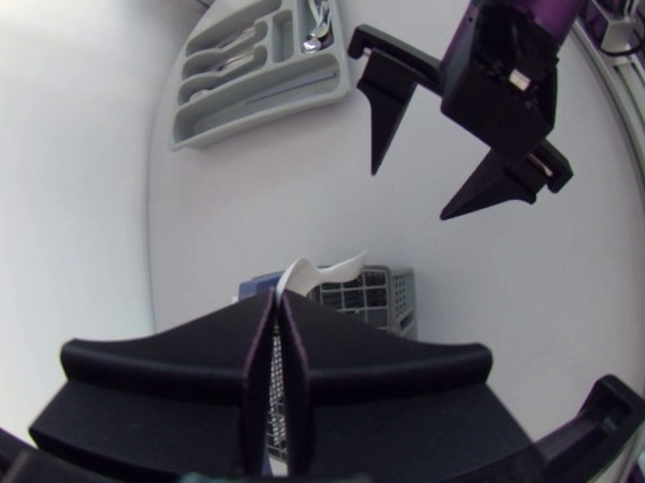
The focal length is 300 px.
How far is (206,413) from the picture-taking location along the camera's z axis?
0.121 feet

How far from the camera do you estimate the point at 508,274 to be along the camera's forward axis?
0.299 m

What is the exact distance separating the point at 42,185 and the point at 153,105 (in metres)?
0.407

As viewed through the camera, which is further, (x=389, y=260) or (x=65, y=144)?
(x=65, y=144)

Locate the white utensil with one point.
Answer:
(317, 273)

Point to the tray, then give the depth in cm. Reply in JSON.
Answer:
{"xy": [249, 87], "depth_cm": 45.9}

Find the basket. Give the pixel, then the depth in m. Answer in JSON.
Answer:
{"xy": [380, 295], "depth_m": 0.251}

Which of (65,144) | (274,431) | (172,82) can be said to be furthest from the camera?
(172,82)

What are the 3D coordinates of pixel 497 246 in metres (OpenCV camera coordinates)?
(0.201, 0.009, 0.308)

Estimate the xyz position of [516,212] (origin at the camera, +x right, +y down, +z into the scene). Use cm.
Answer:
(22.5, -2.8, 29.8)

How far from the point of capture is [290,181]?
44.1 cm

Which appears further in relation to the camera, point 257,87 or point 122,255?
point 122,255

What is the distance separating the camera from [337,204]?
0.404m

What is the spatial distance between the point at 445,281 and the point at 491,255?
0.203 feet

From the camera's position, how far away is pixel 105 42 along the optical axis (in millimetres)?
538

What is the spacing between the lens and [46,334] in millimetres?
374

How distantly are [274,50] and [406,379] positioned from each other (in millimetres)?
513

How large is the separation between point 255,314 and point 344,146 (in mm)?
362

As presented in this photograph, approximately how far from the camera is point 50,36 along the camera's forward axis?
1.251ft

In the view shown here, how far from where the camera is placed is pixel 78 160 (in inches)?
19.11
